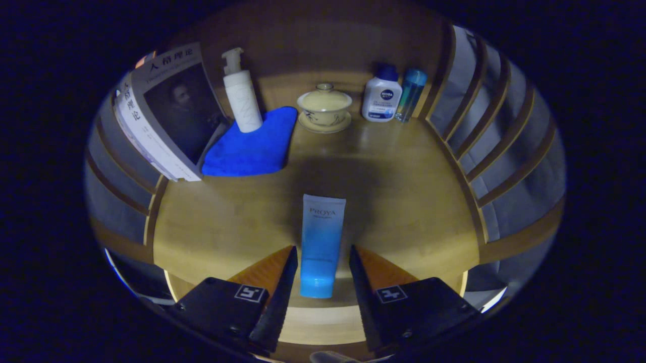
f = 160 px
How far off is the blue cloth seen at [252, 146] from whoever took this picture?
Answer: About 0.217 meters.
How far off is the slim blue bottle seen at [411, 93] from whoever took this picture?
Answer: About 0.218 meters.
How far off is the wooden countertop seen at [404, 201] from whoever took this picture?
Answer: About 0.201 meters.
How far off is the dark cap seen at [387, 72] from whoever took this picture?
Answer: About 0.183 meters.
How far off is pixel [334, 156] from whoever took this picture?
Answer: About 0.232 meters.
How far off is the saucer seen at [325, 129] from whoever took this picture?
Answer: About 0.245 meters.
